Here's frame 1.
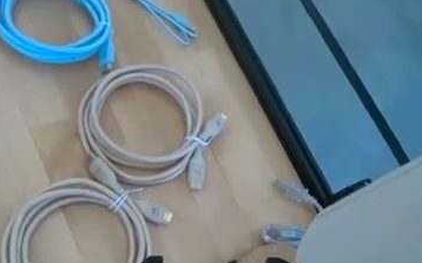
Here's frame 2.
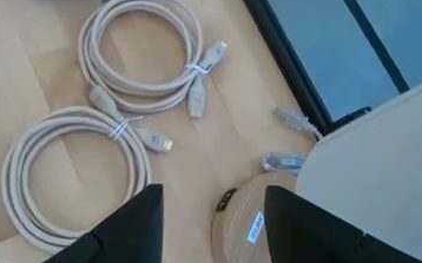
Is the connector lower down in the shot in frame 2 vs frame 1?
No.

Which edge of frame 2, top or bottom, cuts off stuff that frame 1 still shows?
Top.

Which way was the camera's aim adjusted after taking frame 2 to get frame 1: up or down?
Up.

